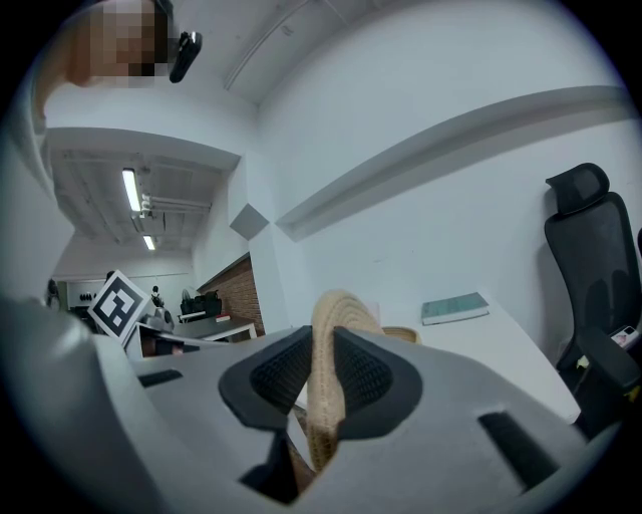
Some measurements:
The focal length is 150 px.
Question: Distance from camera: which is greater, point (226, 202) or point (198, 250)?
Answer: point (198, 250)

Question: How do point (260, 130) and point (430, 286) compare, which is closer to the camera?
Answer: point (430, 286)

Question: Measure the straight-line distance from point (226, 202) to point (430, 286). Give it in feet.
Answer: 8.2

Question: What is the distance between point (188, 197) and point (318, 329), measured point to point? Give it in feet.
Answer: 12.6

